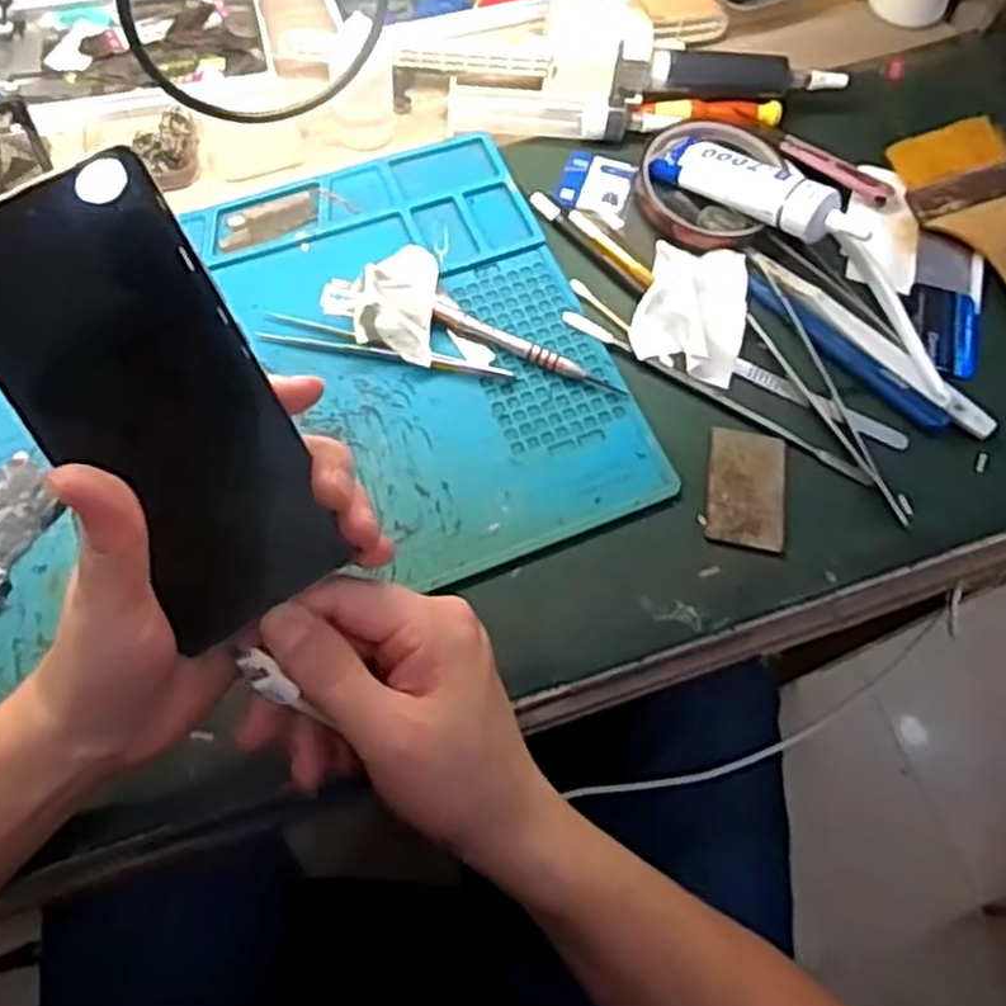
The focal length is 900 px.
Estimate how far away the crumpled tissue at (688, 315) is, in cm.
48.1
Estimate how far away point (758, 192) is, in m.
0.483
